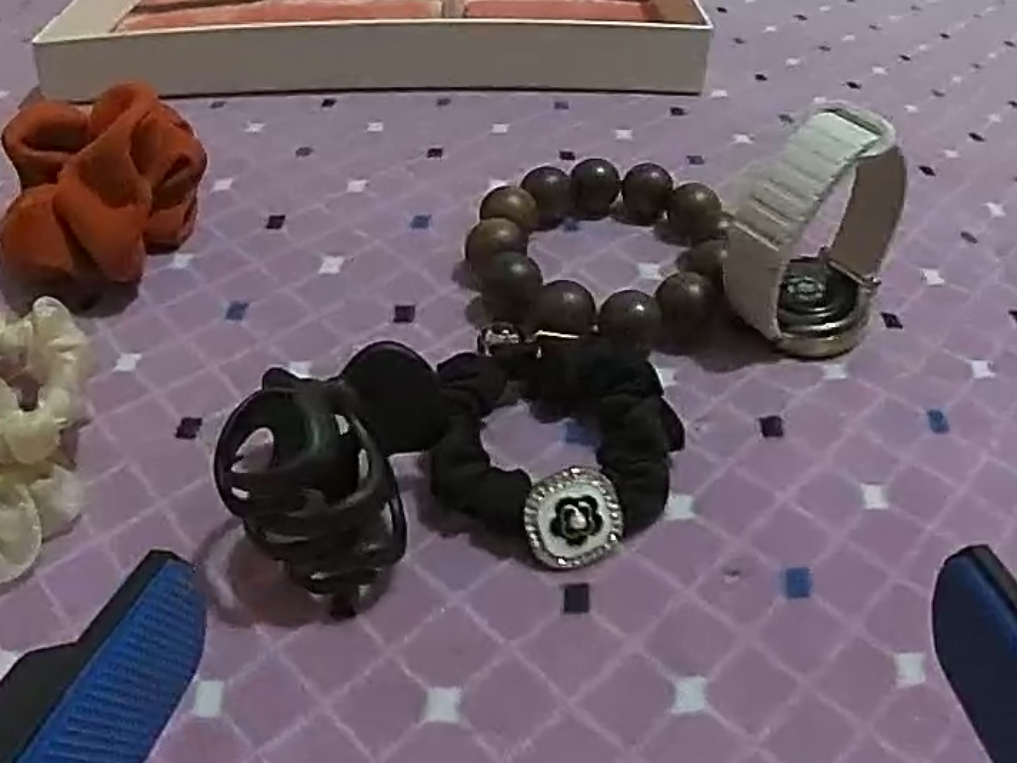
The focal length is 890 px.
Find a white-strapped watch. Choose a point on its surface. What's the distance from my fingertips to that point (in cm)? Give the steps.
Where the fingertips would meet: pixel (565, 554), depth: about 12.9 cm
White-strapped watch: pixel (812, 307), depth: about 26.9 cm
Ahead = object depth - fingertip depth = 26.9 - 12.9 = 14.0 cm
Right of the fingertips: about 7.8 cm
Down from the fingertips: about -3.7 cm
Distance = sqrt(ahead^2 + right^2 + down^2) = sqrt(14.0^2 + 7.8^2 + (-3.7)^2) = 16.4 cm
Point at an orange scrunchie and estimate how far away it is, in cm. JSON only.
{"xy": [113, 177], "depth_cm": 24.1}
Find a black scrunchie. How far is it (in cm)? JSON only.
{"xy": [597, 377], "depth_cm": 23.0}
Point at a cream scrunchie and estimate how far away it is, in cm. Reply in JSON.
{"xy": [26, 495], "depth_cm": 19.0}
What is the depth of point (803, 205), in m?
0.236
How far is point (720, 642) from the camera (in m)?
0.188
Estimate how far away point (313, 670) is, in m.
0.179
